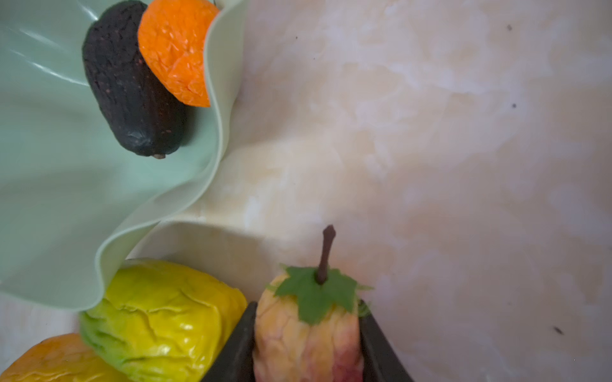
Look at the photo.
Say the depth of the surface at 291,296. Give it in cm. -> Looks like 8.0 centimeters.
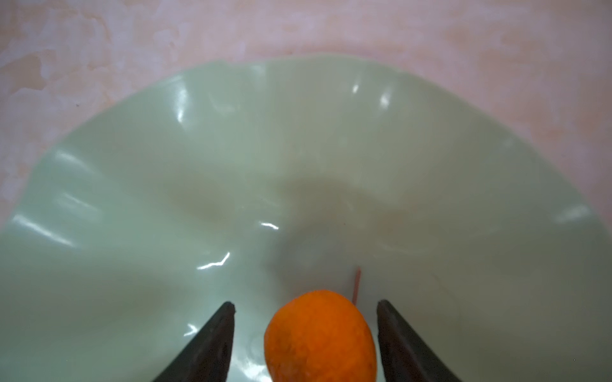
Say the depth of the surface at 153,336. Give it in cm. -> Looks like 11.1 centimeters.
